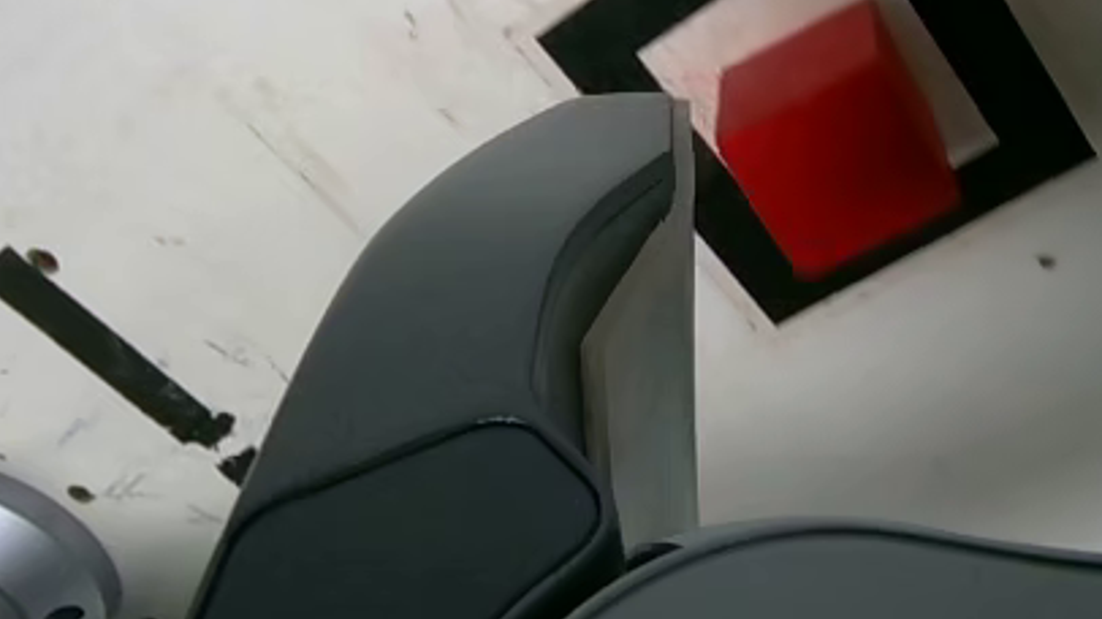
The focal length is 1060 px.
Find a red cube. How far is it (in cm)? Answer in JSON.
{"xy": [840, 134], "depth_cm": 21.5}
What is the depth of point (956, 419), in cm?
31.1
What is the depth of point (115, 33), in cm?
26.9
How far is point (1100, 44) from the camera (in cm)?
24.4
